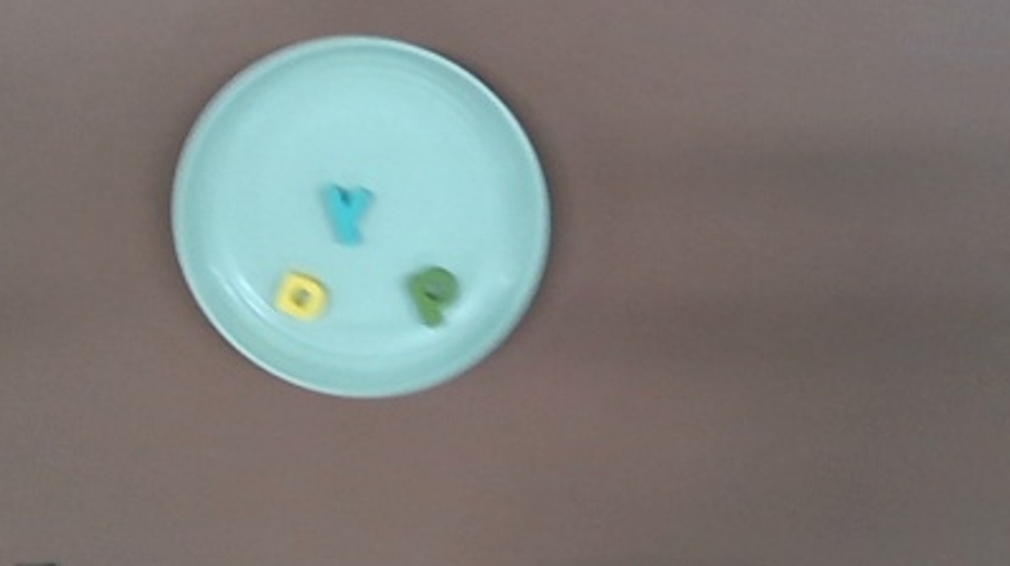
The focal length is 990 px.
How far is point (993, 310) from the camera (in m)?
0.566
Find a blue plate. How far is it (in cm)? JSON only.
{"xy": [359, 196], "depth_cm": 54.4}
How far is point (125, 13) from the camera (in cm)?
52.2
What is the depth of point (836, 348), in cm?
57.2
